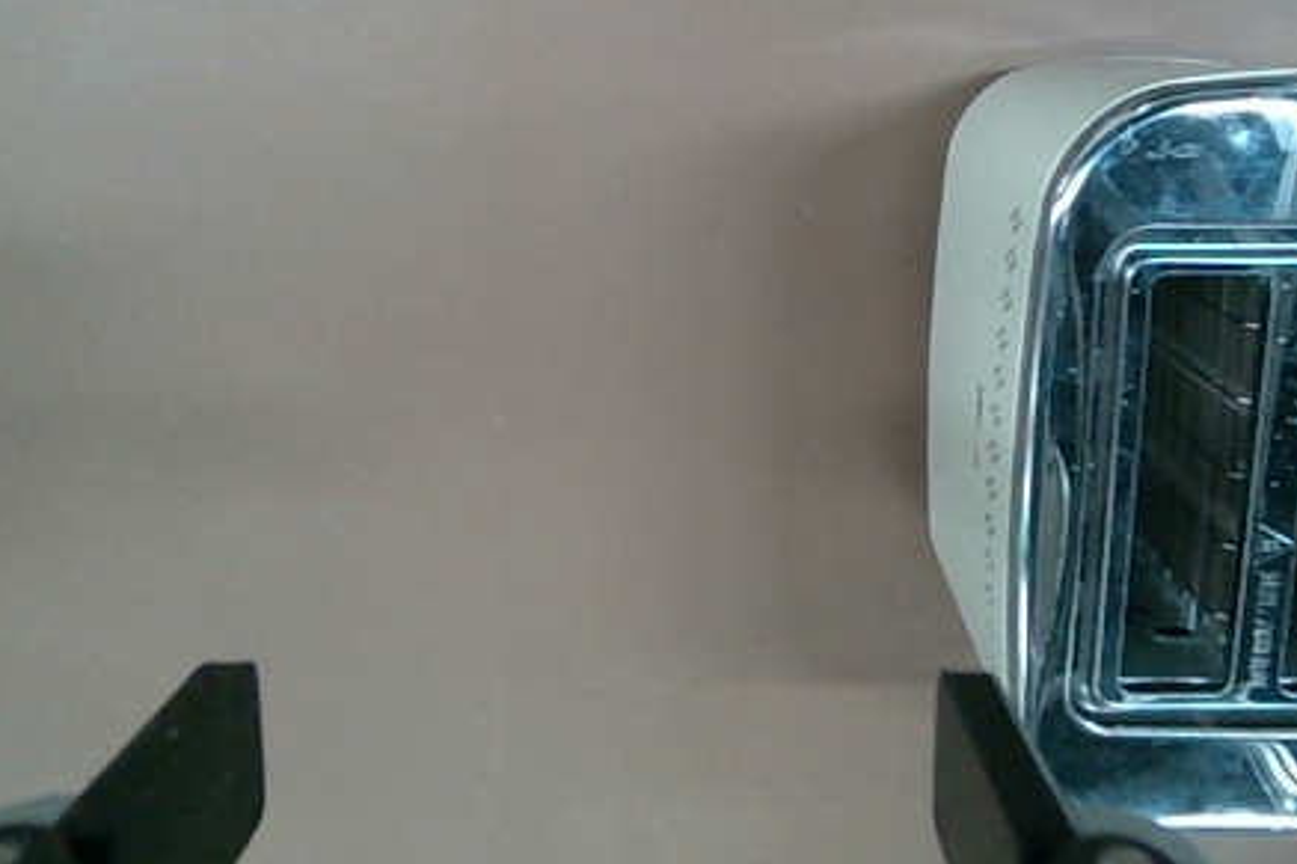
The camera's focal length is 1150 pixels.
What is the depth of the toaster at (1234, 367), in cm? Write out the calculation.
Physical span ≈ 24.1 cm
Opposite edges: (1202, 823), (1256, 73)
Span in the image = √((1256 − 1202)² + (823 − 73)²) = 752 px
Distance = focal length × physical span ÷ span in the image = 1150 × 24.1 ÷ 752 = 36.9 cm
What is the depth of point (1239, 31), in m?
0.495
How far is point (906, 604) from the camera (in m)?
0.556
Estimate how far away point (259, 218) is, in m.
0.524
